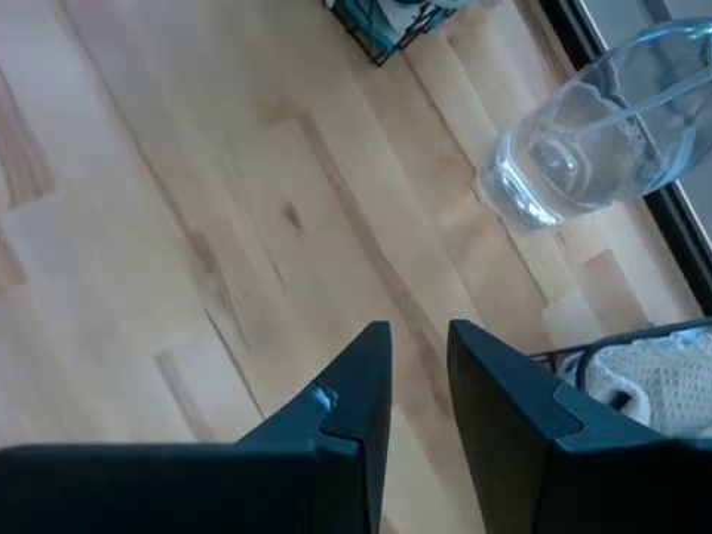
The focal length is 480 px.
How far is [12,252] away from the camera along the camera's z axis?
12.94 inches

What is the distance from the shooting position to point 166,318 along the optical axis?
0.34 meters

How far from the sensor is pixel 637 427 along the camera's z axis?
6.1cm

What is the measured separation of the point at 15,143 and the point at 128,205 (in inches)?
3.28

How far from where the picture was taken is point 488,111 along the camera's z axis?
390mm

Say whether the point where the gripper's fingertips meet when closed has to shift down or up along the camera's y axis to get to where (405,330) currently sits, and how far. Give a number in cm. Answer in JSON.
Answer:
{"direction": "down", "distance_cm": 2.9}

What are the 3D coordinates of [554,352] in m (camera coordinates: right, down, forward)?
(0.156, 0.067, 0.370)

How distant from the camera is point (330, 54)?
376 millimetres

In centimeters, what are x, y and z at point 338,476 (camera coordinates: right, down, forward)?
(-0.1, 1.8, 4.1)

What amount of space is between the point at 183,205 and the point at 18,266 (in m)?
0.11

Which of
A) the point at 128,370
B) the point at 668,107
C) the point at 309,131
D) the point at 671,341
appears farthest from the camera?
the point at 309,131

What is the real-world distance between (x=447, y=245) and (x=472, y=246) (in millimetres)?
21

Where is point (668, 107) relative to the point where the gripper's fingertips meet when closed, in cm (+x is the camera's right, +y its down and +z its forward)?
(13.1, -9.4, 11.1)

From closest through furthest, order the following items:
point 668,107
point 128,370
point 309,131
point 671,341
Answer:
point 668,107, point 671,341, point 128,370, point 309,131

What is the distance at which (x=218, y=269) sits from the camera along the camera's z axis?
346 millimetres

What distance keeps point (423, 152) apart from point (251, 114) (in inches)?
5.24

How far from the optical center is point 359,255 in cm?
36.1

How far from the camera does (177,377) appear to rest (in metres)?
0.33

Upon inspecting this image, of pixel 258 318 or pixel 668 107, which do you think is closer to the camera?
pixel 668 107

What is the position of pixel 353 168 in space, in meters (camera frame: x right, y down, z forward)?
(-0.001, -0.075, 0.368)

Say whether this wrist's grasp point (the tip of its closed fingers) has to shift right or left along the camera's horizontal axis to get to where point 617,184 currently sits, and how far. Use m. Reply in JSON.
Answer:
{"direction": "right", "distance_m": 0.130}

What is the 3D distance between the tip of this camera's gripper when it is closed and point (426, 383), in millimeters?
261

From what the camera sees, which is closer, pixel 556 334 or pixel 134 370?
pixel 134 370

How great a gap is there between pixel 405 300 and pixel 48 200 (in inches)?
10.03

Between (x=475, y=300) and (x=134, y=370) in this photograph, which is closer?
(x=134, y=370)

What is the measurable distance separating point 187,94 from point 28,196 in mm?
126

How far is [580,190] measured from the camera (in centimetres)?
28.4
